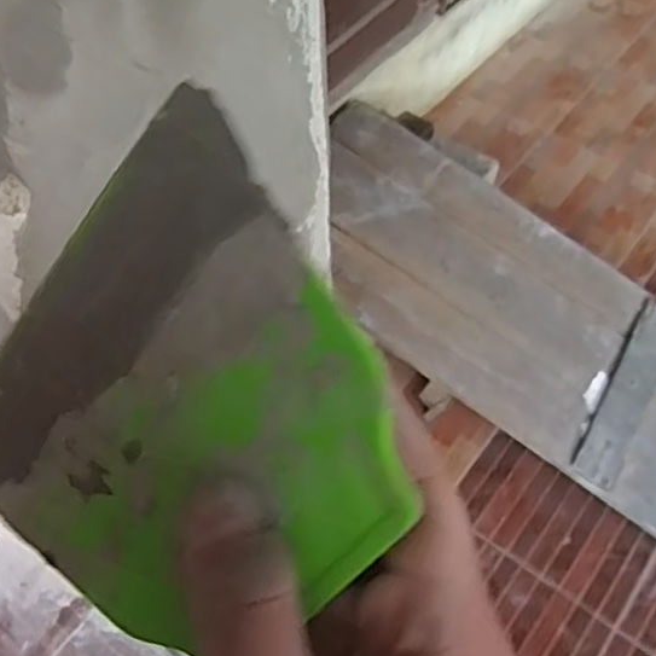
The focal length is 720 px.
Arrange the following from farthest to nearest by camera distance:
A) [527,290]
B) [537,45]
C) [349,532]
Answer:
[537,45]
[527,290]
[349,532]

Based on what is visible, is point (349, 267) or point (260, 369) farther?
point (349, 267)

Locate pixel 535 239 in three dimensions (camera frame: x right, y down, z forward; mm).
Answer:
(483, -205, 1707)

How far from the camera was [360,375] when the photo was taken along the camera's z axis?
0.153 m

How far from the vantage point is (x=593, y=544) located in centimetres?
145.6

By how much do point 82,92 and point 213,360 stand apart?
0.087 metres

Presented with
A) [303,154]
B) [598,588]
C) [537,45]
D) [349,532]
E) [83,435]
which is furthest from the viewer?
[537,45]

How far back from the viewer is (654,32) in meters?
2.419

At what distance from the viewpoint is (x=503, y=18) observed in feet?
7.520

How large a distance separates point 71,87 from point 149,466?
102mm

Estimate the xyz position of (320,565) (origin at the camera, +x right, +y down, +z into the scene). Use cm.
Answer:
(-0.2, 5.3, 16.2)

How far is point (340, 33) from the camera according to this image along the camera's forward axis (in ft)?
5.561

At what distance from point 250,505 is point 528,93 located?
2296mm

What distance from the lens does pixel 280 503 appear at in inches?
6.38

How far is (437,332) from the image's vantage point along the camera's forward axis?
1523 millimetres

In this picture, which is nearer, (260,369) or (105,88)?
(260,369)

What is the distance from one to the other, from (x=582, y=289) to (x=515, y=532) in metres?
0.573

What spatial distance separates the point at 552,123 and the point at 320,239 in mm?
2004

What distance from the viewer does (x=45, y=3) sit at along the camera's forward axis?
17.3 cm

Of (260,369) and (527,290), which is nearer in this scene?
(260,369)

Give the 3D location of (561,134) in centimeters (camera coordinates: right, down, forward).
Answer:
(67.3, -55.8, 213.0)

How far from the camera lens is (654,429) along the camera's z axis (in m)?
1.522
